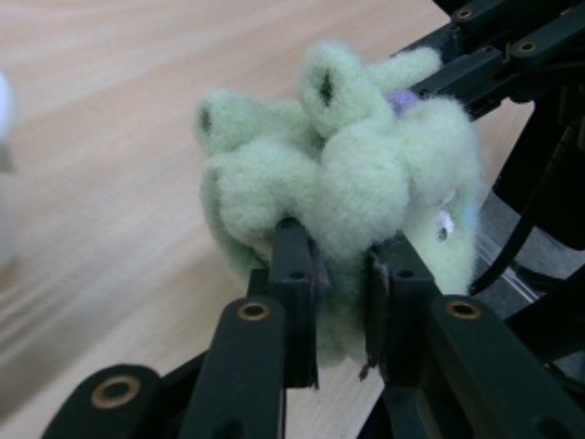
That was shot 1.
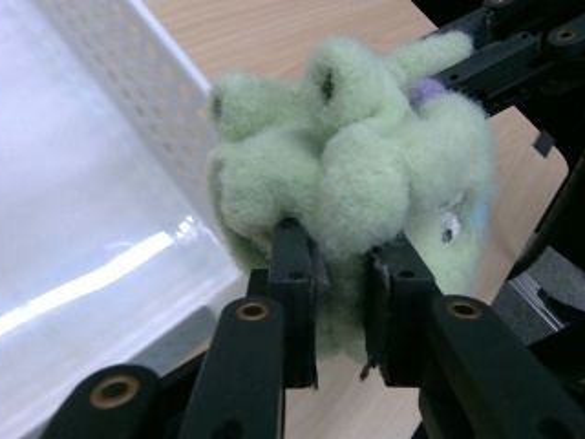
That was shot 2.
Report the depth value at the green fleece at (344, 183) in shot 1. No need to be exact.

86mm

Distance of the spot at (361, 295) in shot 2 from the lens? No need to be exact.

93mm

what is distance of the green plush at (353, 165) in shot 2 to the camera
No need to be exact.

85mm

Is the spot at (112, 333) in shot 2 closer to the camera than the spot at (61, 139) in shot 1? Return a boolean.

false

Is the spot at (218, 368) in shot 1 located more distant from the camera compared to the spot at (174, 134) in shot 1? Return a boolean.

false

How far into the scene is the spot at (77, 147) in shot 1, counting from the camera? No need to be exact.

172mm

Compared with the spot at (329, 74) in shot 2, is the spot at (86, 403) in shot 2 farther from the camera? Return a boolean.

false

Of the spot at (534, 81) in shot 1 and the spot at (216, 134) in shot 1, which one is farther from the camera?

the spot at (534, 81) in shot 1

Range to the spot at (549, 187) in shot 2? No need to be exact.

423mm

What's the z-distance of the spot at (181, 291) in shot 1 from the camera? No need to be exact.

161mm

